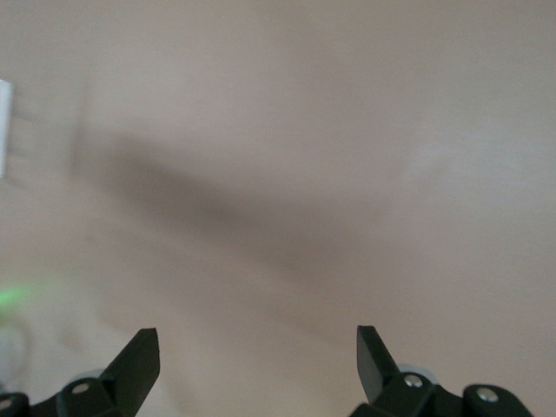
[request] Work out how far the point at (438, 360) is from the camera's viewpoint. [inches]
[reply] Approximately 21 inches.
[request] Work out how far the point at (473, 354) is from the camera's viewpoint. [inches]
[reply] Approximately 20 inches.
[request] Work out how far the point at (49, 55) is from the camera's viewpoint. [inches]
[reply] Approximately 29 inches.
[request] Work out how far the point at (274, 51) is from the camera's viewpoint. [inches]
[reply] Approximately 22 inches.
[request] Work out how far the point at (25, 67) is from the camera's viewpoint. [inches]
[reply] Approximately 30 inches.
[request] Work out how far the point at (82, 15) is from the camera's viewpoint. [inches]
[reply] Approximately 27 inches.
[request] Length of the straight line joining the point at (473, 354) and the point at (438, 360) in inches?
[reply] Approximately 2 inches.
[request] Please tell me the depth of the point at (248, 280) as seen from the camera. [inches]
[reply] Approximately 25 inches.
